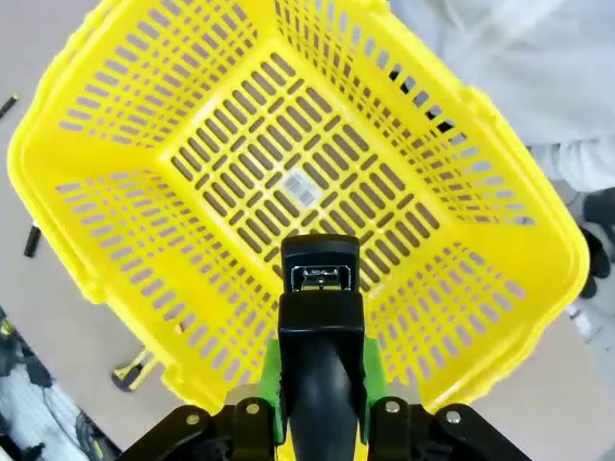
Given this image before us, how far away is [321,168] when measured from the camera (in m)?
0.391

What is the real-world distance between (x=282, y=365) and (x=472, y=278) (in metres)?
0.223

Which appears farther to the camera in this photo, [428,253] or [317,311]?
[428,253]

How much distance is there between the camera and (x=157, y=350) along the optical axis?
24.0cm

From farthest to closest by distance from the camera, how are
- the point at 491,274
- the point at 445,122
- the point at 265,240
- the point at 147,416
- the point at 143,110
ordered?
the point at 147,416 → the point at 265,240 → the point at 143,110 → the point at 491,274 → the point at 445,122

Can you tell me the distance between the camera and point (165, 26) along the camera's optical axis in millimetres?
264

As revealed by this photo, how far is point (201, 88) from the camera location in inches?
14.31

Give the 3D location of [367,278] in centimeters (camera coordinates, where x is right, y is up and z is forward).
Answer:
(6.2, -4.9, 40.1)

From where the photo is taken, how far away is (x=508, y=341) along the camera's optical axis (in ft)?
0.711

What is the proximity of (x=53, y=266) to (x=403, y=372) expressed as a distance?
45.0 centimetres

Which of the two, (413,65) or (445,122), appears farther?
(445,122)

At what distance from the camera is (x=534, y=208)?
0.691ft

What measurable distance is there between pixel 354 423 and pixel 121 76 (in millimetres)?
283

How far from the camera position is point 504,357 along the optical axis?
214 millimetres

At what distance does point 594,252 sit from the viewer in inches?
46.21

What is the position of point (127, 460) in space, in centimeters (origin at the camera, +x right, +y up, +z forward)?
(-4.5, -5.6, 7.9)

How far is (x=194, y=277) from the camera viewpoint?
32.1 centimetres

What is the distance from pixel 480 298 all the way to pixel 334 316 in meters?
0.193

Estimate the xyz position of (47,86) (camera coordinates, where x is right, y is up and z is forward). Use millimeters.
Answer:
(-183, 103, 222)

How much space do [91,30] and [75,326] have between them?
39.5 centimetres

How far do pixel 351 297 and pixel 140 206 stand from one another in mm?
267

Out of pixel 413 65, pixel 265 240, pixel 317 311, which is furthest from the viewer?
pixel 265 240

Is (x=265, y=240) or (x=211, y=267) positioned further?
(x=265, y=240)
